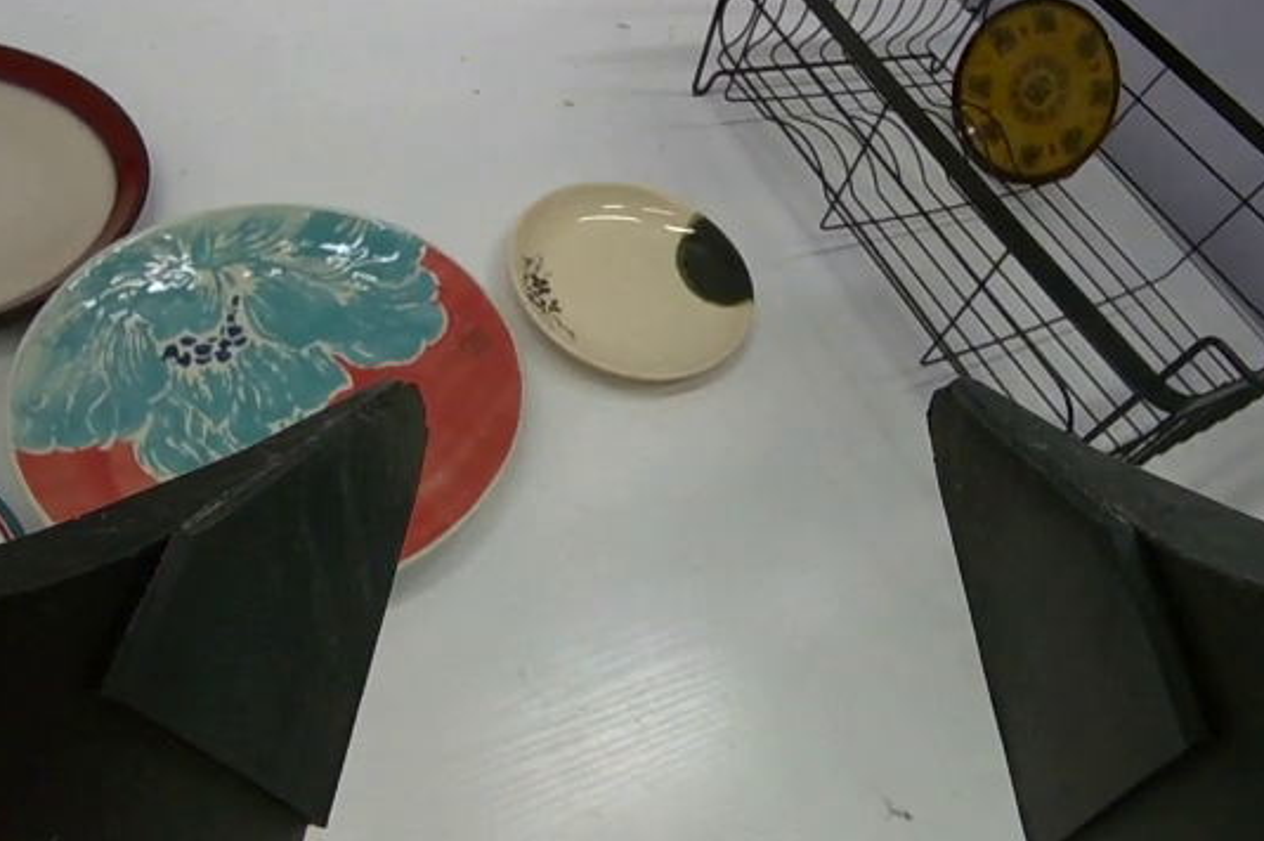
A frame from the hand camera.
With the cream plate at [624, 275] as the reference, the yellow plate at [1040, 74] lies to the right in the picture.
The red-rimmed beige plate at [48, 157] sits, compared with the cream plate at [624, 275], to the left in the photo.
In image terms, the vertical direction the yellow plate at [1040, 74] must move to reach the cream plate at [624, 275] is down.
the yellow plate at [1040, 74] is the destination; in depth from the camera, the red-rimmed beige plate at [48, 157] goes farther
